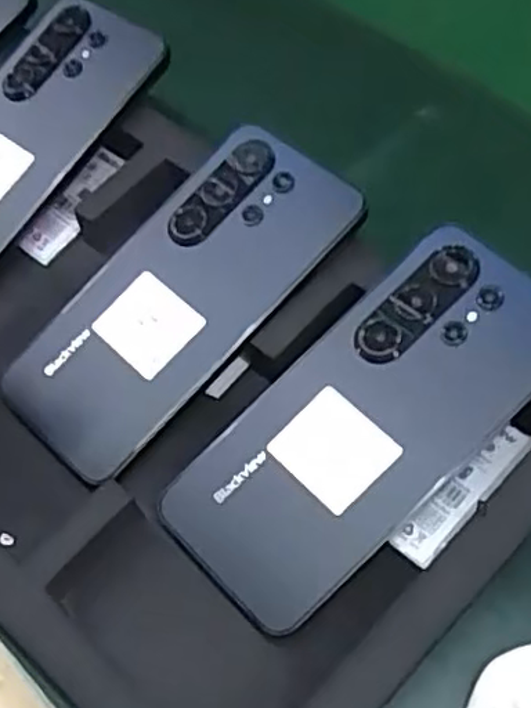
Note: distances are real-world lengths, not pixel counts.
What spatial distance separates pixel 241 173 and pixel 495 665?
234 millimetres

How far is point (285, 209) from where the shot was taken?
14.46 inches

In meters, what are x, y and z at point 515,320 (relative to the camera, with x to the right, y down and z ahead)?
(0.095, -0.012, 0.324)

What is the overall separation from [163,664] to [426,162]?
28.5 cm

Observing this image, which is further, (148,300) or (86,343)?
(148,300)

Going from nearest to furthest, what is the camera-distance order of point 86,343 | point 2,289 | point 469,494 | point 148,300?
1. point 469,494
2. point 86,343
3. point 2,289
4. point 148,300

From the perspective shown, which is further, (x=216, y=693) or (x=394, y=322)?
(x=394, y=322)

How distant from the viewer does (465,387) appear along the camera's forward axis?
0.314 m

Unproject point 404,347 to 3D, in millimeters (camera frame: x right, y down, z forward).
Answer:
(54, -2, 329)

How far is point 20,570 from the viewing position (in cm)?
29.8

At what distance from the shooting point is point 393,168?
1.463 ft

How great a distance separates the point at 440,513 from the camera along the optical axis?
31.9cm

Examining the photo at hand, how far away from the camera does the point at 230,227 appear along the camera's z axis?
1.210 feet

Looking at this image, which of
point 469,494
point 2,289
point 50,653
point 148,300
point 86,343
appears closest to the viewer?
point 50,653

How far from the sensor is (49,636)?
0.283 meters

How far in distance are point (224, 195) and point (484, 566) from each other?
195 millimetres

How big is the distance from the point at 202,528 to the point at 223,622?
3.8 centimetres

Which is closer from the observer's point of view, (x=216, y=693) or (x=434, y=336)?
(x=216, y=693)

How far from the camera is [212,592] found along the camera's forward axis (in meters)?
0.305

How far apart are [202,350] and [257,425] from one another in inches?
1.72

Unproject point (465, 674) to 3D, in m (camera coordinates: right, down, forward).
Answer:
(0.075, 0.119, 0.294)

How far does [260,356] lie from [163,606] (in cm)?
11.1

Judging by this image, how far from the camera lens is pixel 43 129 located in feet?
1.360
